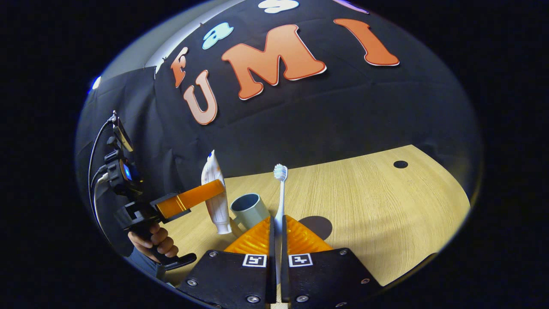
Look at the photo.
1. Could you tell me how far apart point x=253, y=247 and the table near x=364, y=206 really are? Tell me briefly.
The actual distance between point x=253, y=247 and the table near x=364, y=206 is close to 30.0 cm.
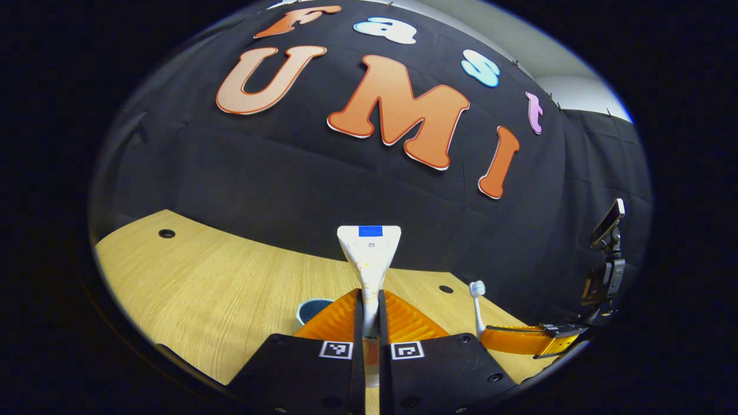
2. Could you tell me how far apart point x=258, y=271 and the toothpaste near x=370, y=252 really are? Tell me briefly.
The actual distance between point x=258, y=271 and the toothpaste near x=370, y=252 is close to 41.1 cm.
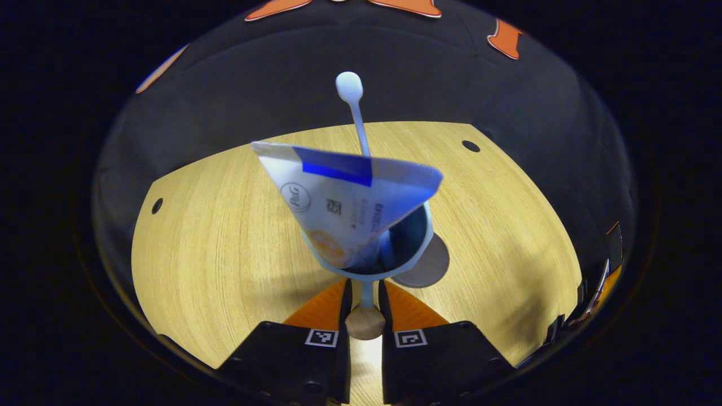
3. Could you tell me how far apart point x=244, y=147 and point x=254, y=119 really are? Tell me briefly.
The actual distance between point x=244, y=147 and point x=254, y=119 is close to 10.6 cm.
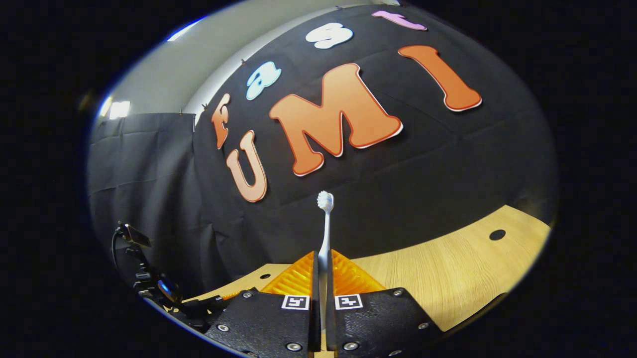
4. Could you tell me how far apart point x=350, y=182 and point x=252, y=270 really are? Tell me briefly.
The actual distance between point x=350, y=182 and point x=252, y=270 is close to 75.4 cm.
